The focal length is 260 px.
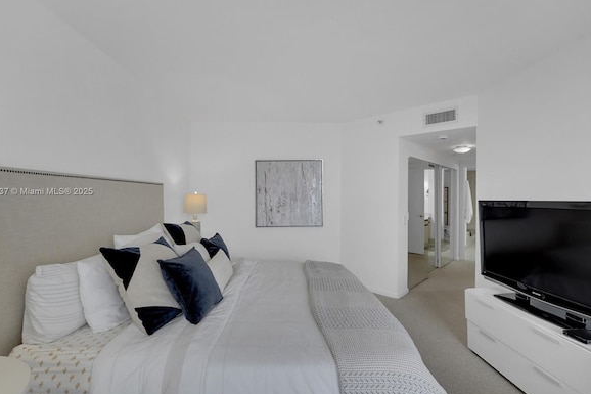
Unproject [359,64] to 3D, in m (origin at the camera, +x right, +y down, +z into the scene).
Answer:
(0.55, -1.14, 2.20)

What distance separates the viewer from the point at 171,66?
2183 mm

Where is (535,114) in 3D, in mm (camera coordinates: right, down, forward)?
(2057, -715, 2235)

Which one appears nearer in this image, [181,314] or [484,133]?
[181,314]

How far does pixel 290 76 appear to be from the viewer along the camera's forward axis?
2.39 meters

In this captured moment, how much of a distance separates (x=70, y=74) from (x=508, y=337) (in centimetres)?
363

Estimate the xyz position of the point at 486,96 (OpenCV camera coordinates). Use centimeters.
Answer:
(199, -105, 270)

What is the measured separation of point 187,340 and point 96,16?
2.02 meters

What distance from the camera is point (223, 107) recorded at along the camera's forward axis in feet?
10.6

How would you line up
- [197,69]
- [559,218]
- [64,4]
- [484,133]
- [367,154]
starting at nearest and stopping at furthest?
[64,4] < [559,218] < [197,69] < [484,133] < [367,154]

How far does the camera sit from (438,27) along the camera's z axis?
5.64 ft

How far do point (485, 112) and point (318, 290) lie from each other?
2541mm

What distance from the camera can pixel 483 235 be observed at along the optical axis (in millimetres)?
2347

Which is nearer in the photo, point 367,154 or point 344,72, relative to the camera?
point 344,72

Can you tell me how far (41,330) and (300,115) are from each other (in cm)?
321

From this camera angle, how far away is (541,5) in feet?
5.07

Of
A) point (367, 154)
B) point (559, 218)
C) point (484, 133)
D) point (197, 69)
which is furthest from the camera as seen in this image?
point (367, 154)

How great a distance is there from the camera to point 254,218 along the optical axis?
3.90m

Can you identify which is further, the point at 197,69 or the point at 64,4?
the point at 197,69

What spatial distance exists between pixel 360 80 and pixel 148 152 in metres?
2.28

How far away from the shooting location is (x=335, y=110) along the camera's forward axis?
335 centimetres

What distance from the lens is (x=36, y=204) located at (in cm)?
140

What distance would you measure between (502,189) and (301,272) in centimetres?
212
